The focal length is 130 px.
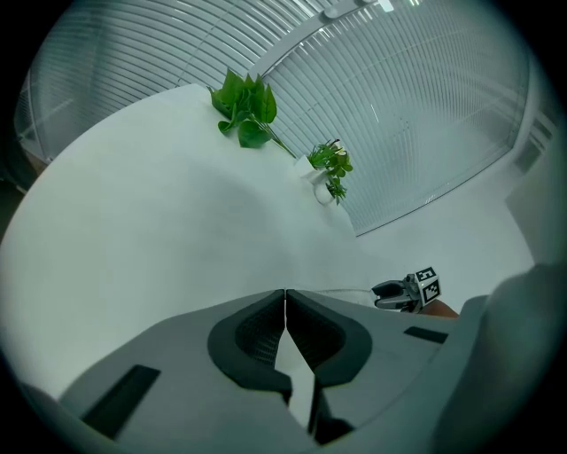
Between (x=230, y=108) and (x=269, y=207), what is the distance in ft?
0.698

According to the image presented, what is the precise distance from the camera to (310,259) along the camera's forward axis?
251 millimetres

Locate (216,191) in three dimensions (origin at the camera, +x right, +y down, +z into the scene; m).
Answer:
(-0.084, -0.046, 0.155)

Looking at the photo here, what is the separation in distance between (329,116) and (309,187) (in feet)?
0.780

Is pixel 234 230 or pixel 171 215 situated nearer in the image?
pixel 171 215

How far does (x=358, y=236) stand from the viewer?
100.3cm

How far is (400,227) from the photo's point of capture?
797mm

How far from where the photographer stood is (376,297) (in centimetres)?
33.4

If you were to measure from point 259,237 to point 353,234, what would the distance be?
1.814 feet

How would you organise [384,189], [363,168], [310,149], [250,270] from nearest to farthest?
[250,270] < [310,149] < [363,168] < [384,189]

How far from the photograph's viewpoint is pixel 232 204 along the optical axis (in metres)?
0.167

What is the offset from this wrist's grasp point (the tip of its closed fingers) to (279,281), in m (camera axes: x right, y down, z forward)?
(-0.013, 0.019, 0.062)

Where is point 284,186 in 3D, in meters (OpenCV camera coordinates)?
(0.003, -0.093, 0.296)

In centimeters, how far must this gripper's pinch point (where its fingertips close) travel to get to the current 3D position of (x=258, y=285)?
5.4

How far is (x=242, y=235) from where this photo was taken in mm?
159

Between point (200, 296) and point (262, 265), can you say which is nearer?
point (200, 296)

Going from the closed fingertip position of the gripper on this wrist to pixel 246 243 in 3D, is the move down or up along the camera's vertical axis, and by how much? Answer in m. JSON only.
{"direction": "up", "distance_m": 0.034}

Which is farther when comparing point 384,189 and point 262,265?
point 384,189

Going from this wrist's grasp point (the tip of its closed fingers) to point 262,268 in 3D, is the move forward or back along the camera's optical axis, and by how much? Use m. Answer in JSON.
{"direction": "forward", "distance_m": 0.052}

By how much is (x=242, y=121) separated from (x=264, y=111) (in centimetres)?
5.2

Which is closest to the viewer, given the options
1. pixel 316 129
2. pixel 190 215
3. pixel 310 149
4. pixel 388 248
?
pixel 190 215

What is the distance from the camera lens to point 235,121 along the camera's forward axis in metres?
0.181

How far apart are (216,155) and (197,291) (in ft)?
0.607

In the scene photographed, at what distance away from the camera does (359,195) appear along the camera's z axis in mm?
630

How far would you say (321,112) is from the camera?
0.321m

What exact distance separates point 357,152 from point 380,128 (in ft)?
0.402

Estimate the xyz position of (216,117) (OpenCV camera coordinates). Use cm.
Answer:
(-13.2, -21.9, 20.4)
